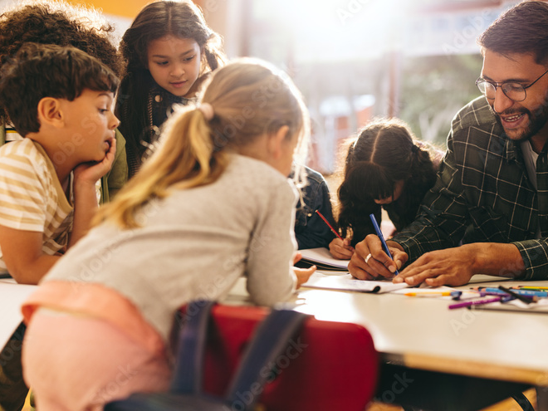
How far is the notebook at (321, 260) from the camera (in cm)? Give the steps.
Edge pixels: (299, 251), (348, 264)
True span ≈ 15.2 cm
Apparent span = √((348 - 299)² + (264 - 251)²) = 51 px
Focal length ≈ 590 px
Depth = focal length · true span / apparent span = 590 · 15.2 / 51 = 175.8 cm
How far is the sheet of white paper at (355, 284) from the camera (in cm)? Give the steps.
Edge pixels: (308, 279), (408, 286)
True span ≈ 24.1 cm
Apparent span = √((408 - 308)² + (286 - 279)²) = 100 px
Depth = focal length · true span / apparent span = 590 · 24.1 / 100 = 142.2 cm
